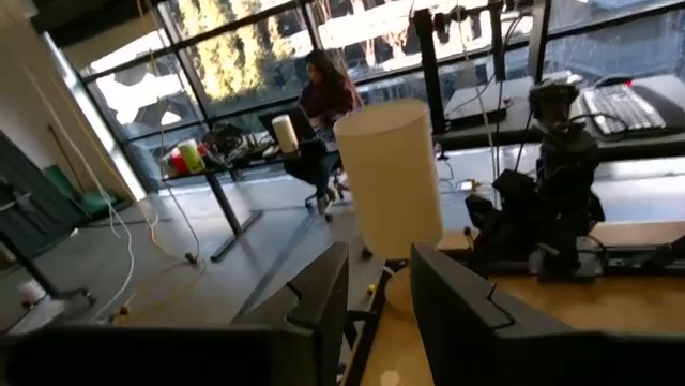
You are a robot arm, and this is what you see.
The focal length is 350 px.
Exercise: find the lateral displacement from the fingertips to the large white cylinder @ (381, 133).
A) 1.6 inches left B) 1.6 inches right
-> B)
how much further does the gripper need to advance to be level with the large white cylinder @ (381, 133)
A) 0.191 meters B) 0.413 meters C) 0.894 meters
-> B)
